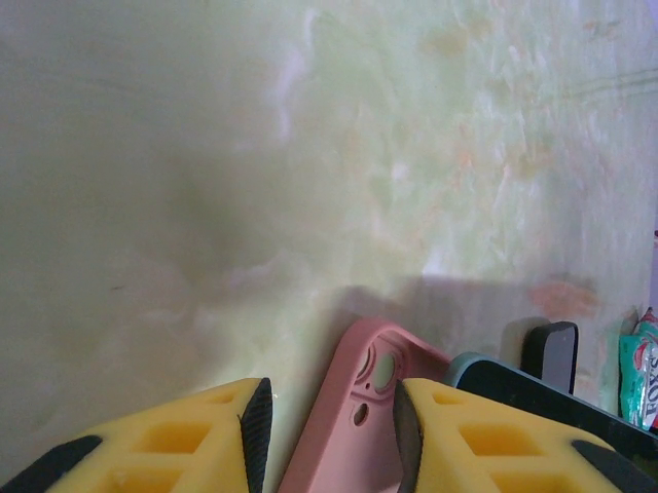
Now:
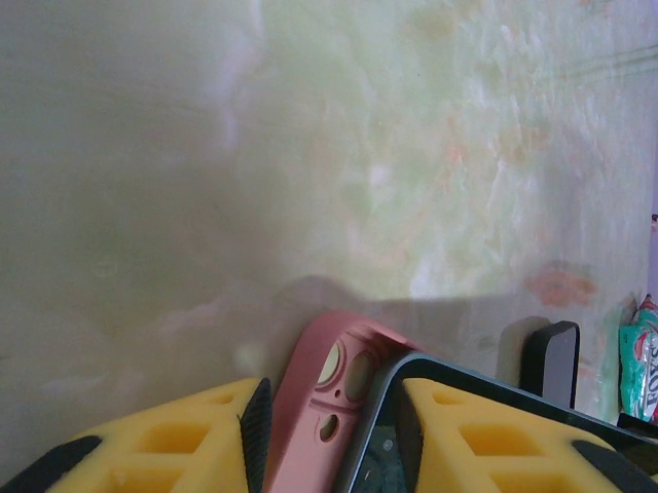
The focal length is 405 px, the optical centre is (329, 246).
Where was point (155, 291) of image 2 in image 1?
[224, 250]
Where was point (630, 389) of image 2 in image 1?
[630, 398]
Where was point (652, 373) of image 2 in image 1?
[651, 383]
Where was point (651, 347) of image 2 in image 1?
[650, 358]
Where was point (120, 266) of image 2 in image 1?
[200, 227]
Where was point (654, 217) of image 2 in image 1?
[656, 233]
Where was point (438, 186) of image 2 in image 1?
[450, 185]
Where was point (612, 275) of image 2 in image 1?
[612, 285]
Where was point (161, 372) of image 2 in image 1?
[225, 317]
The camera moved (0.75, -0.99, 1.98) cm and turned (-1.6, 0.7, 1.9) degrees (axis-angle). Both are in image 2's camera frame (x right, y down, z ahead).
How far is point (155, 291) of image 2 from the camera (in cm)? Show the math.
Same point in image 1: (224, 250)
Lens distortion: small
With the camera's turn undone = (224, 250) rotated by (1.6, -0.7, -1.9) degrees = (219, 242)
Shift in x = 219 - 155 = 64 px
Pixels from centre = 219 - 329 = -110 px
Depth = (focal length * move right - pixels from centre * move ahead) / shift = (405 * 0.75 - (-110) * 1.98) / 64 = (303.75 - (-217.8)) / 64 = 521.55 / 64 = 8.1 cm
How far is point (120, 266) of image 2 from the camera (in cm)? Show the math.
Same point in image 1: (200, 227)
Lens distortion: small
With the camera's turn undone = (200, 227) rotated by (1.6, -0.7, -1.9) degrees = (194, 220)
Shift in x = 194 - 120 = 74 px
Pixels from centre = 194 - 329 = -135 px
Depth = (focal length * move right - pixels from centre * move ahead) / shift = (405 * 0.75 - (-135) * 1.98) / 74 = (303.75 - (-267.3)) / 74 = 571.05 / 74 = 7.7 cm
